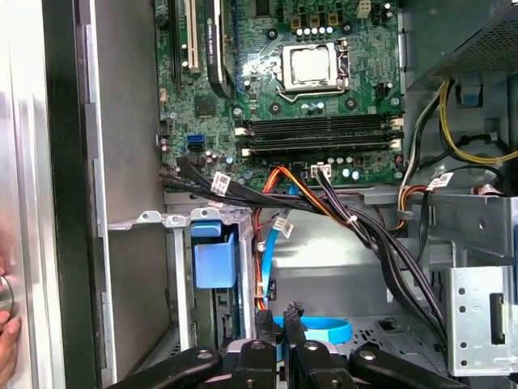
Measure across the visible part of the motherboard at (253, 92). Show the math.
Real span ≈ 24.0 cm
Opposite edges: (159, 96), (399, 88)
Span in the image = √((399 − 159)² + (96 − 88)²) = 240 px
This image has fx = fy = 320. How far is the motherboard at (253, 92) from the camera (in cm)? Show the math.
Distance from the camera = focal length × real span / span in the image = 320 × 24.0 / 240 = 32.0 cm
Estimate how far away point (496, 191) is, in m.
0.252
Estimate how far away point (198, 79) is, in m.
0.327
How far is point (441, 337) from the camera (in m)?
0.204
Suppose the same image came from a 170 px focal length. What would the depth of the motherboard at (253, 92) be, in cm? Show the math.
Distance from the camera = focal length × real span / span in the image = 170 × 24.0 / 240 = 17.0 cm
